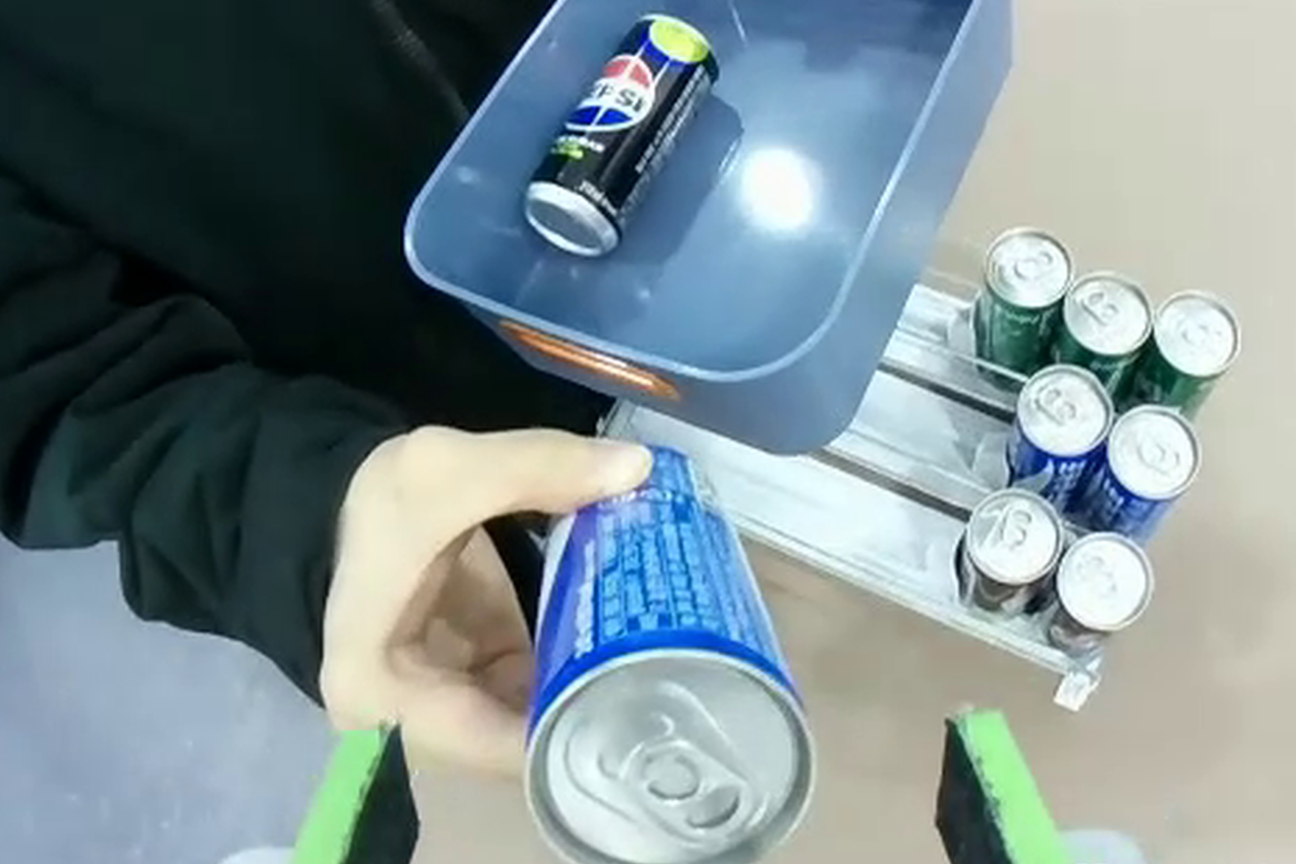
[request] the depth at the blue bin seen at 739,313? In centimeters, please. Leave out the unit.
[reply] 45.9
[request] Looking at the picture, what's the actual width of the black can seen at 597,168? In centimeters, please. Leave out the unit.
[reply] 4.9
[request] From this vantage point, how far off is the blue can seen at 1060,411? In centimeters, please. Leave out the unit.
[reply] 51.6
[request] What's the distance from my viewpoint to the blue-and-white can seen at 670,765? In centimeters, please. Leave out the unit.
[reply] 17.9
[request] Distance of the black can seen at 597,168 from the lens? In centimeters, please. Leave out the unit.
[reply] 44.4
